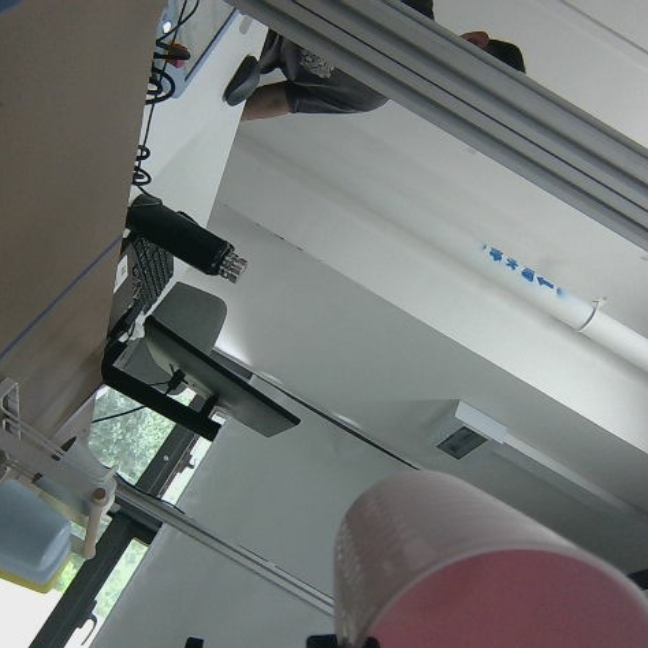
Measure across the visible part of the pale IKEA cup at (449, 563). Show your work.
Actual size ≈ 7.9 cm
Edge pixels: (335, 563), (606, 563)
Size in pixels = 606 - 335 = 271 px
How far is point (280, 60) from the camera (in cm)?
162.0
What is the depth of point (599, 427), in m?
2.495
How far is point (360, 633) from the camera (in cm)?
15.4
